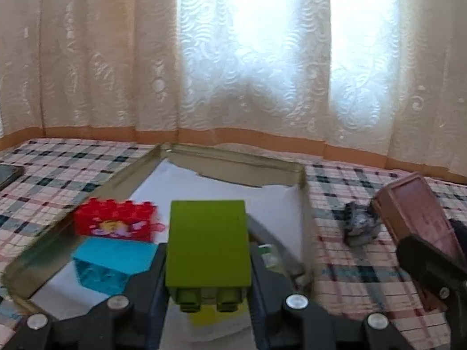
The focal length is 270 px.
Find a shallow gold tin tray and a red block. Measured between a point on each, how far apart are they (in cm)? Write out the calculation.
Shallow gold tin tray: pixel (60, 239), depth ≈ 19.0 cm
Red block: pixel (115, 219), depth ≈ 19.7 cm
Difference across the image ≈ 5.0 cm
Depth difference = 19.7 − 19.0 = 0.7 cm
Straight-line distance = √(difference across the image² + depth difference²) = √(5.0² + 0.7²) = 5.0 cm
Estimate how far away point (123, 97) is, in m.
0.48
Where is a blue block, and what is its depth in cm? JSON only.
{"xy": [113, 263], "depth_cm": 17.5}
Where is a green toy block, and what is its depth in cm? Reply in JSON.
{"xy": [206, 243], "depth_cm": 10.1}
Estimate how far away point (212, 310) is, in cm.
14.6
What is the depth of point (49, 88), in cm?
47.3
